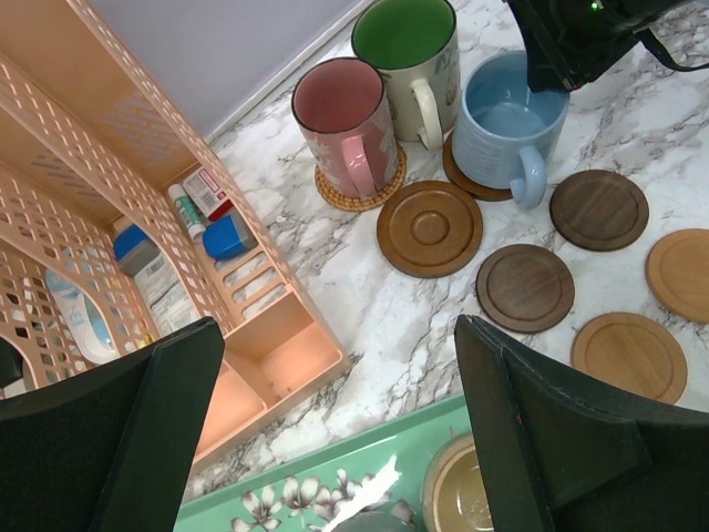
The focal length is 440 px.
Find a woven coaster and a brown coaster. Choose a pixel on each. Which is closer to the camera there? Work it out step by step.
Woven coaster: at (338, 200), depth ≈ 48.9 cm
Brown coaster: at (525, 283), depth ≈ 41.5 cm
Depths: 41.5 < 48.9
Closer: brown coaster
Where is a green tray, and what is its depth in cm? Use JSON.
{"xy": [294, 498], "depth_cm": 39.0}
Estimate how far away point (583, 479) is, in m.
0.066
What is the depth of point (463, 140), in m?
0.406
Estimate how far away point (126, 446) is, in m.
0.088
